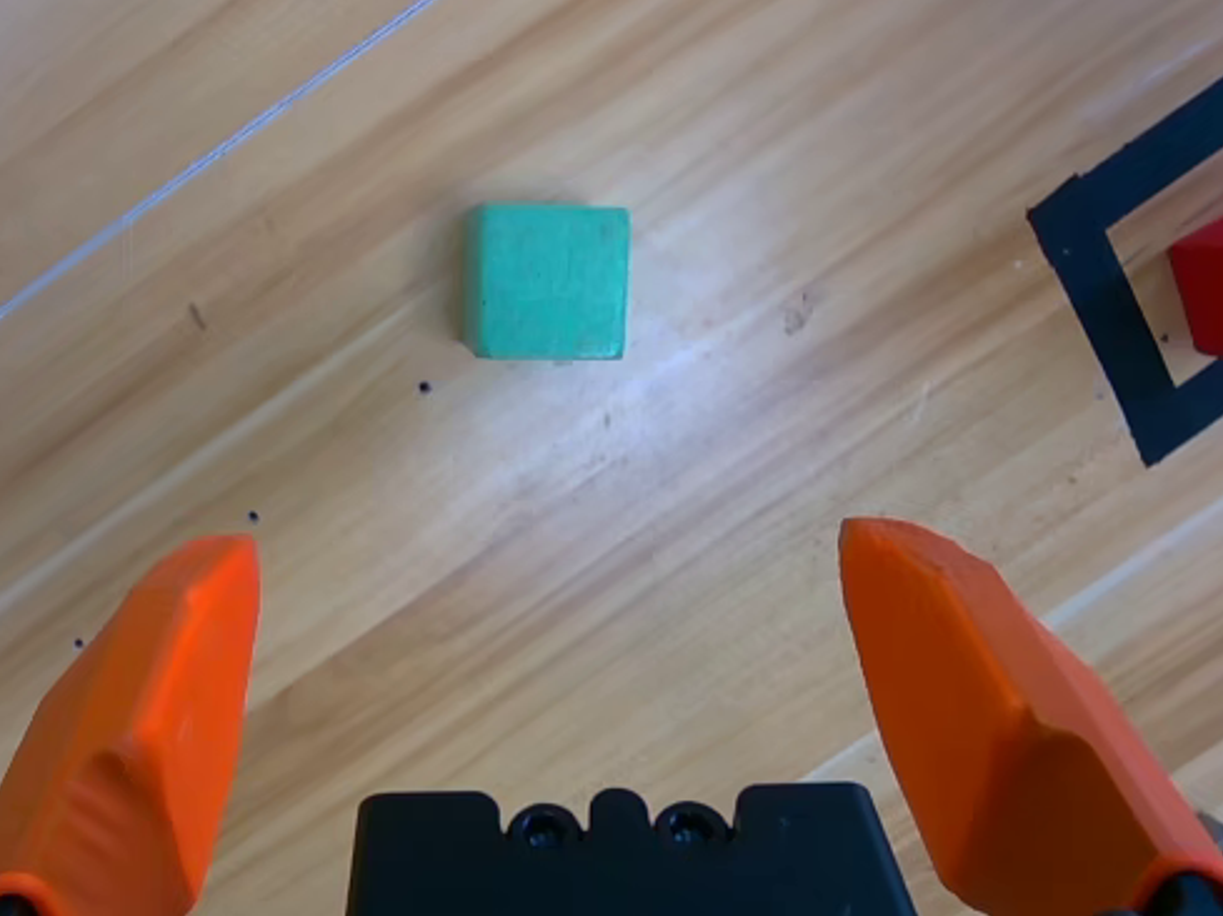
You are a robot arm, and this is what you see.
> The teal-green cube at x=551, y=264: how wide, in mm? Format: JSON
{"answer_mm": 42}
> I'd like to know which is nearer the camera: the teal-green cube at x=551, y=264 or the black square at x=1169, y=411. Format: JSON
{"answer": "teal-green cube"}
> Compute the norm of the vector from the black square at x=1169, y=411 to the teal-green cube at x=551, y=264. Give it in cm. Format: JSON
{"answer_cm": 23}
